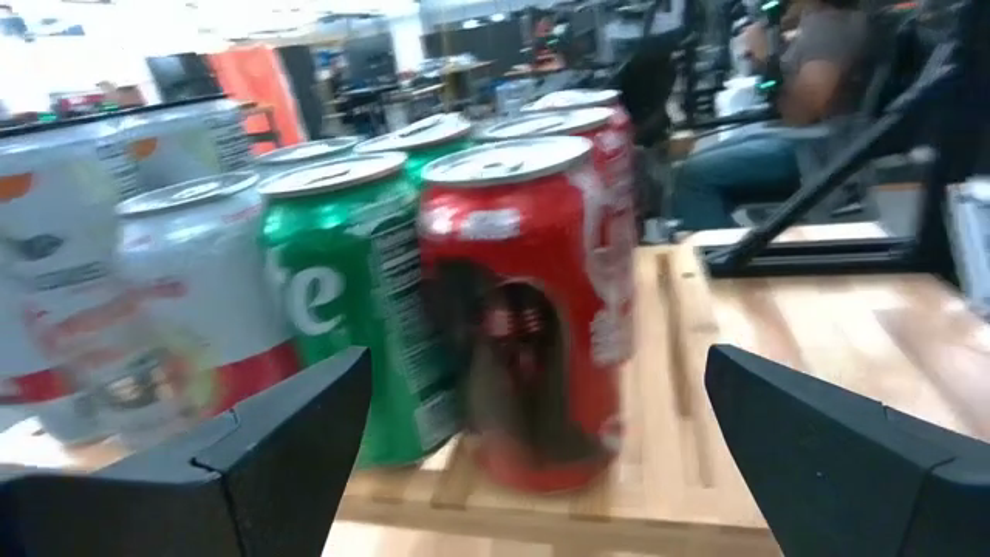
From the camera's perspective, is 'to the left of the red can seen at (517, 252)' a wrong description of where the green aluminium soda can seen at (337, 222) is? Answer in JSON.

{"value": "no"}

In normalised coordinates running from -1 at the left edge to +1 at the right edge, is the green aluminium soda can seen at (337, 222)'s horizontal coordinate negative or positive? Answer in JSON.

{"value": "negative"}

